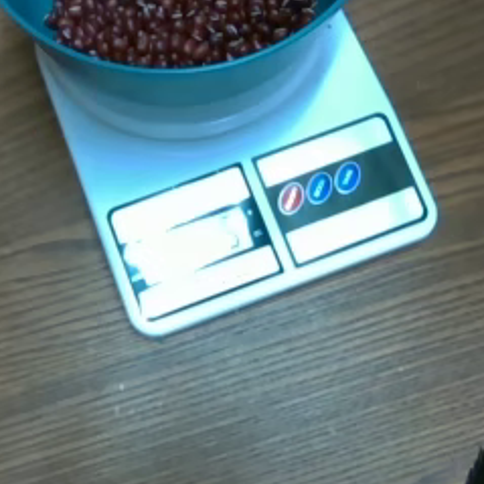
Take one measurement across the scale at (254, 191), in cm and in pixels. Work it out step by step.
True span ≈ 15.2 cm
Edges: (86, 197), (383, 89)
Span in pixels = √((383 - 86)² + (197 - 89)²) = 316 px
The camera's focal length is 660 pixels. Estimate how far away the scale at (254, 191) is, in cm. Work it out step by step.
Distance = focal length × true span / span in pixels = 660 × 15.2 / 316 = 31.7 cm
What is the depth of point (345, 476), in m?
0.29
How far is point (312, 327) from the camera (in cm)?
30.9
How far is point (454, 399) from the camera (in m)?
0.30
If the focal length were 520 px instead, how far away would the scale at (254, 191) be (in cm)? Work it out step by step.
Distance = focal length × true span / span in pixels = 520 × 15.2 / 316 = 25.0 cm
